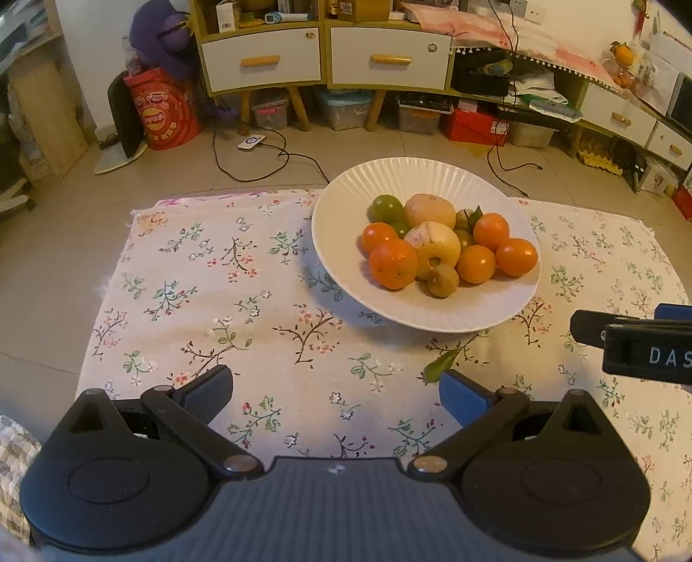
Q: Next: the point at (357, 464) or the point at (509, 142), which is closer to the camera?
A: The point at (357, 464).
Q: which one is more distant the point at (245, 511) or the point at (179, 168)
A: The point at (179, 168).
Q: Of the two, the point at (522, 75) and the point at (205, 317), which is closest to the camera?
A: The point at (205, 317).
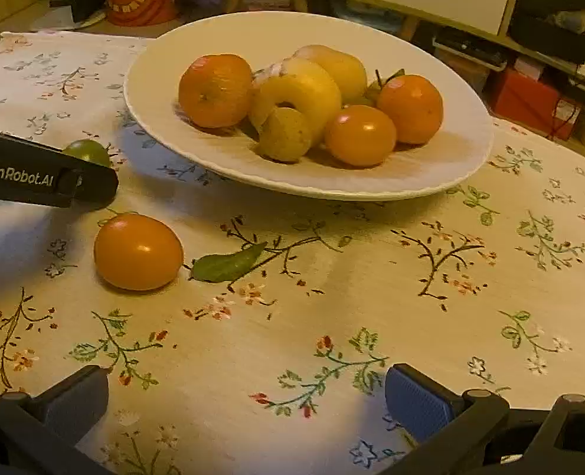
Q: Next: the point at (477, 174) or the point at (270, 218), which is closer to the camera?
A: The point at (270, 218).
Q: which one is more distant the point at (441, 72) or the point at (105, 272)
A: The point at (441, 72).
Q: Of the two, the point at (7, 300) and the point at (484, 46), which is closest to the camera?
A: The point at (7, 300).
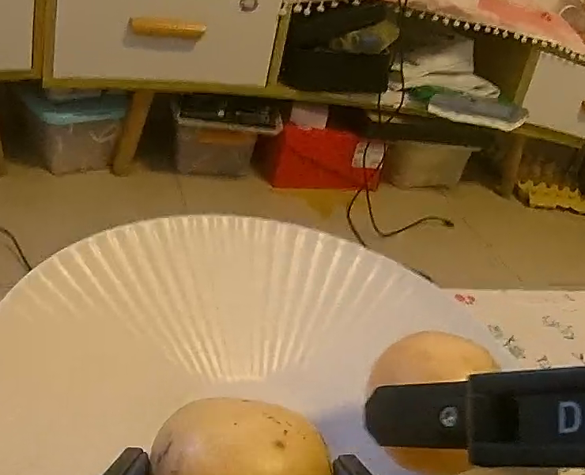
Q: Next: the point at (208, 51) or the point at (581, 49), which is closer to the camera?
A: The point at (208, 51).
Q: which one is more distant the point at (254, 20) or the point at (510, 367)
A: The point at (254, 20).
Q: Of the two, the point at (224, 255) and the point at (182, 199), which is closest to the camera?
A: The point at (224, 255).
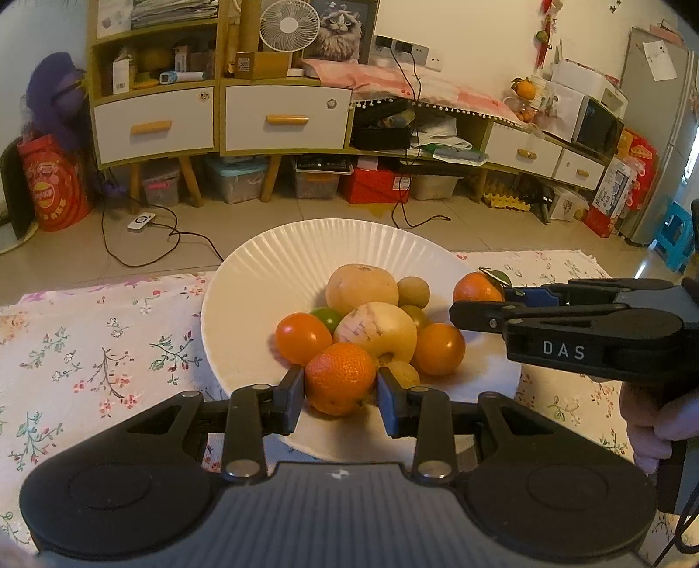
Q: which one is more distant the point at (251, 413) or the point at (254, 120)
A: The point at (254, 120).
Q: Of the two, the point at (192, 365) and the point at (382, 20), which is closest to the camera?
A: The point at (192, 365).
